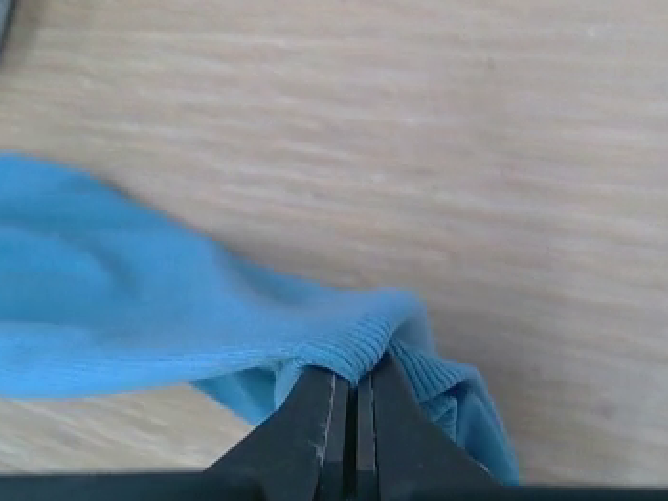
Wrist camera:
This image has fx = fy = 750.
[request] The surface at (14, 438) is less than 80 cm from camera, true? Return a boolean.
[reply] true
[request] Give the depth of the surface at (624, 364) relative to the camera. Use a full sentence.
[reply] The z-distance from the camera to the surface at (624, 364) is 33.0 cm.
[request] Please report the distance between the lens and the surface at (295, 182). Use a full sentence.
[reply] Along the camera's viewing axis, the surface at (295, 182) is 43.1 cm out.
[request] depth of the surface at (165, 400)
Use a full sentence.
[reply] From where the picture was taken, the surface at (165, 400) is about 42.1 cm away.
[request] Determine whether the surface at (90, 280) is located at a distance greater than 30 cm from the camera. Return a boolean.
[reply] true
